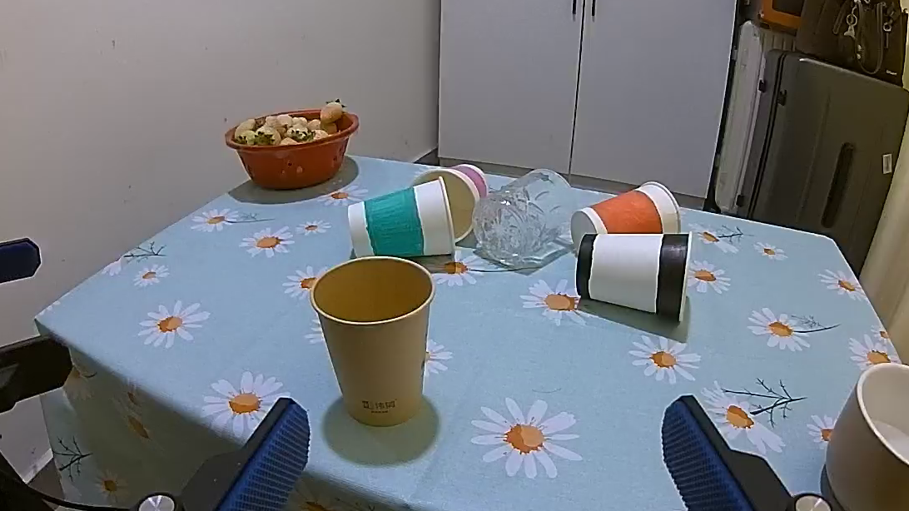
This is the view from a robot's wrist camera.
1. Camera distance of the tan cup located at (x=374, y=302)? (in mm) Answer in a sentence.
The camera sees the tan cup located at (x=374, y=302) at a depth of 314 mm.
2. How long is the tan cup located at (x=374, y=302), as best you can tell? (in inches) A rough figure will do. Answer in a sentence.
The longest side of the tan cup located at (x=374, y=302) is approximately 4 in.
